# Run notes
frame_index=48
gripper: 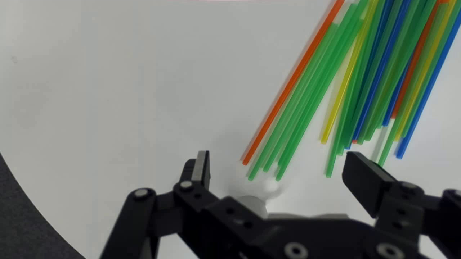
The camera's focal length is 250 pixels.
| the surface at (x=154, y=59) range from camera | 312 millimetres |
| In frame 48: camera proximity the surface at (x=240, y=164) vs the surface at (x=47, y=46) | the surface at (x=47, y=46) |
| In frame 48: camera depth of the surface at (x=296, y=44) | 300 millimetres |
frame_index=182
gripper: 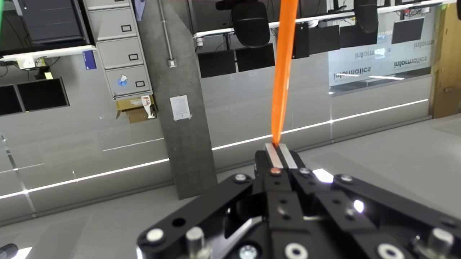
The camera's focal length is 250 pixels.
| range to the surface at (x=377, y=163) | 3230 millimetres |
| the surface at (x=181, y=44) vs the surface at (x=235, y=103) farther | the surface at (x=235, y=103) |
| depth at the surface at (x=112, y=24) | 2588 millimetres |
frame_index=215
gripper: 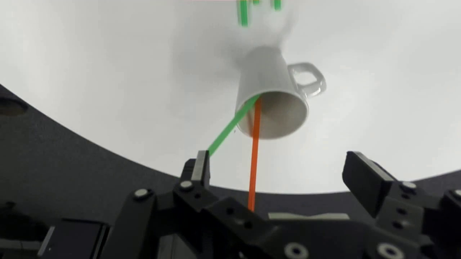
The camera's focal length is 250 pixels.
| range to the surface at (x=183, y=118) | 456 millimetres |
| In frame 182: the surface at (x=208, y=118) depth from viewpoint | 3630 millimetres |
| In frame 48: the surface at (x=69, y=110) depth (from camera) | 347 millimetres |
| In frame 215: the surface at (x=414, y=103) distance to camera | 427 millimetres |
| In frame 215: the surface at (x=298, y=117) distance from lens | 316 millimetres |
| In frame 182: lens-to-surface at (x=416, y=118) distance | 4457 millimetres |
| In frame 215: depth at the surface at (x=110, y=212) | 2839 millimetres |
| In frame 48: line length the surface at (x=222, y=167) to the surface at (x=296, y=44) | 209 millimetres |
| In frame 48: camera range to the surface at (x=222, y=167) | 392 millimetres |
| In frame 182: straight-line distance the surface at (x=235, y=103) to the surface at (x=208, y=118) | 466 millimetres |
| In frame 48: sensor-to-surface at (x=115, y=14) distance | 288 millimetres |
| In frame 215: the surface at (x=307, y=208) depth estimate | 2417 millimetres |
